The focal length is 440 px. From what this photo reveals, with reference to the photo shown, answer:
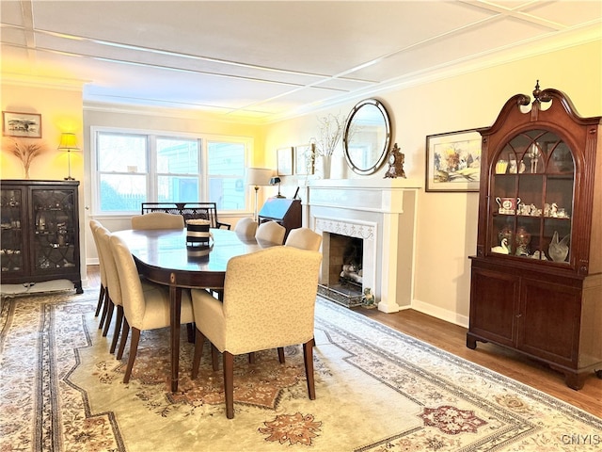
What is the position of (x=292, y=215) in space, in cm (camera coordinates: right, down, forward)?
(-12, -15, 601)

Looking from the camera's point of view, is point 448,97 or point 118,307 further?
point 448,97

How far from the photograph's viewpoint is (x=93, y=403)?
2455 millimetres

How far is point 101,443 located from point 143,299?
89 centimetres

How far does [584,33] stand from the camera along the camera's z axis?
9.98 ft

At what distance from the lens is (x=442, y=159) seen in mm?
4152

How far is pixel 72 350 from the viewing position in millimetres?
3230

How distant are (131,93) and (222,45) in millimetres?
2551

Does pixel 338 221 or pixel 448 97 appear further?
pixel 338 221

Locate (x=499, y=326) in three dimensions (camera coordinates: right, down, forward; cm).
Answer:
(148, 75, 326)

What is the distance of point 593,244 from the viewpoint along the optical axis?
275 cm

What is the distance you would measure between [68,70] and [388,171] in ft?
11.2

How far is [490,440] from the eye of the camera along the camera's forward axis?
217 cm

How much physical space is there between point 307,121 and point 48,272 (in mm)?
3828

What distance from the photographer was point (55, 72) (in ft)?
14.9

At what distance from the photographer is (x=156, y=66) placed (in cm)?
417

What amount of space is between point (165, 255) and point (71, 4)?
171 cm

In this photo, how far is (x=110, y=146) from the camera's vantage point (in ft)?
21.8

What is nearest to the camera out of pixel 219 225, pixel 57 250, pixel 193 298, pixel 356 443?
pixel 356 443

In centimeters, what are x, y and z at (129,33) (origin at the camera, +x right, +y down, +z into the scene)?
(-129, -144, 327)

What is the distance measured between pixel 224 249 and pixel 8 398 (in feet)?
5.16

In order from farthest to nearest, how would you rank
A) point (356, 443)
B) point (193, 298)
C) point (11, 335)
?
1. point (11, 335)
2. point (193, 298)
3. point (356, 443)
